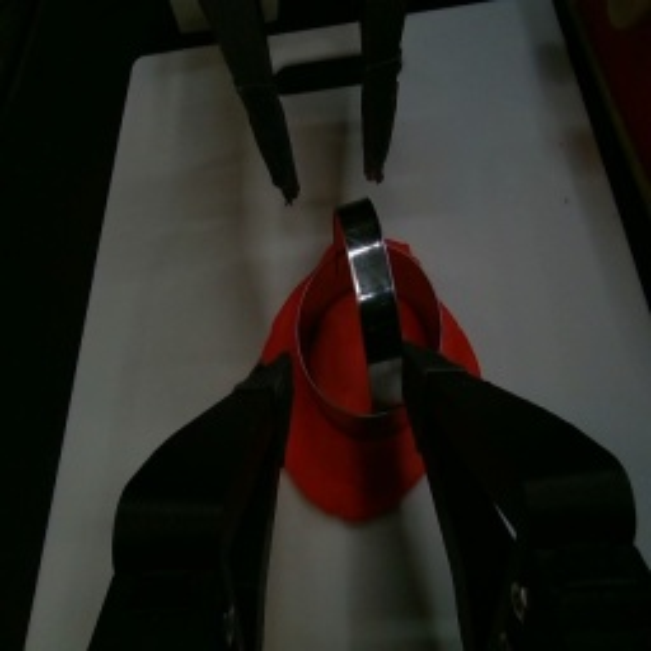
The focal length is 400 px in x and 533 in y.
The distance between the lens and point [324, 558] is 17 centimeters.
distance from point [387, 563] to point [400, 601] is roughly 1 centimeter
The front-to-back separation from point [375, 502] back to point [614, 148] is 5 centimeters.
